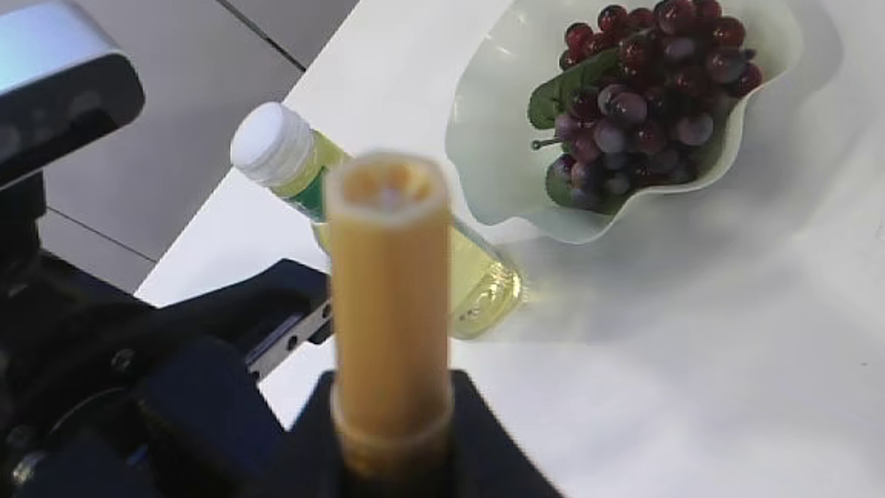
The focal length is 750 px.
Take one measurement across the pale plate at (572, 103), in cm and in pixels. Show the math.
Physical size ~ 21.8 cm
Opposite edges: (452, 160), (785, 3)
Size in pixels = sqrt((785 - 452)**2 + (160 - 3)**2) = 368 px
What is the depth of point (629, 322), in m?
0.43
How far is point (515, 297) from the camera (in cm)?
49.1
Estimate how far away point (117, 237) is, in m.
1.42
